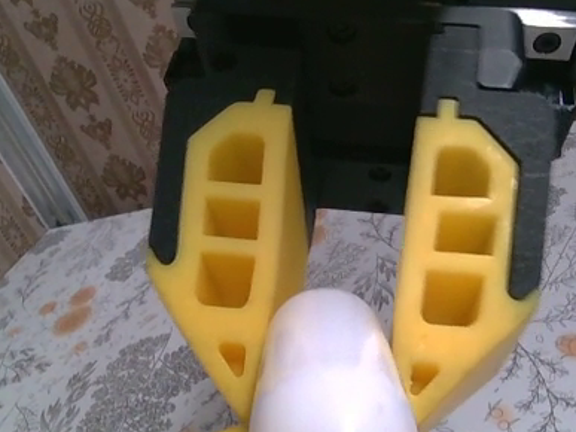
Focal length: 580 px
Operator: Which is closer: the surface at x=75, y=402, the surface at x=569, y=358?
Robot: the surface at x=569, y=358
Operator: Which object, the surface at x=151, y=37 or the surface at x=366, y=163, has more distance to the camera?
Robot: the surface at x=151, y=37
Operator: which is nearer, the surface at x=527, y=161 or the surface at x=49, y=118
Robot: the surface at x=527, y=161
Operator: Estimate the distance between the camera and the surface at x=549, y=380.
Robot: 31.9 cm
